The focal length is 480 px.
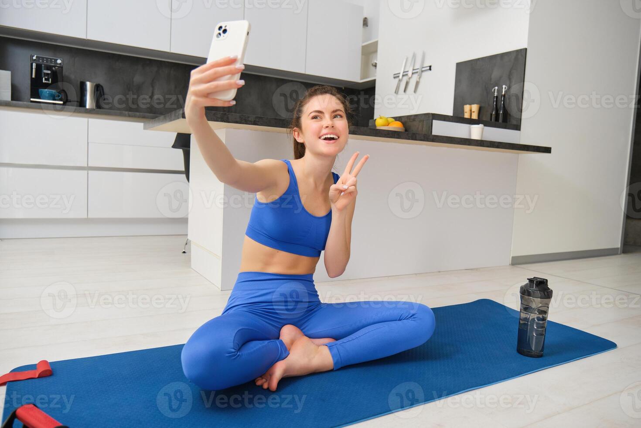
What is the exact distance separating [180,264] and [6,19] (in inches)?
95.2

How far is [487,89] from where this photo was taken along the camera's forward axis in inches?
142

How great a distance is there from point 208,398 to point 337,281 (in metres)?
1.43

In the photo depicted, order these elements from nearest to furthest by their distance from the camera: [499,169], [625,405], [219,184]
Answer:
[625,405]
[219,184]
[499,169]

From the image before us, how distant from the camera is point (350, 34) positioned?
5023mm

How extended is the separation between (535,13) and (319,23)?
2195 millimetres

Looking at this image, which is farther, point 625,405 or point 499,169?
point 499,169

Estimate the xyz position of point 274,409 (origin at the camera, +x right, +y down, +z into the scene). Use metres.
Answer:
(-0.11, 0.48, 1.17)

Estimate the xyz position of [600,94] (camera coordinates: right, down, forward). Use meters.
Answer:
(2.23, -0.95, 3.82)

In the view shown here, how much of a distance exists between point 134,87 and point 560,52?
3.62 metres

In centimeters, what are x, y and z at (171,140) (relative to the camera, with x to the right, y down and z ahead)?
(-127, -62, 405)

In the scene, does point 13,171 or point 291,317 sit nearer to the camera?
point 291,317

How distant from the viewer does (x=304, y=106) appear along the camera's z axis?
1.50 meters

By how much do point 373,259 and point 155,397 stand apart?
1.70 meters

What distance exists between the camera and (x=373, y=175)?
2674 millimetres

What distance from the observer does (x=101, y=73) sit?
4.30 meters

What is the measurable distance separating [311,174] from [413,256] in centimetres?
157

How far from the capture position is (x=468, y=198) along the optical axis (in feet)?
10.2

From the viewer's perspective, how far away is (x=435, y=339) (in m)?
1.72

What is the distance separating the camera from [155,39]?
4113 mm

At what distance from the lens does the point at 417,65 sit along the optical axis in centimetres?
430

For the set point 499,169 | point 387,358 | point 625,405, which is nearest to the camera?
point 625,405

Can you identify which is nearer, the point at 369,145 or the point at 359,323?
the point at 359,323
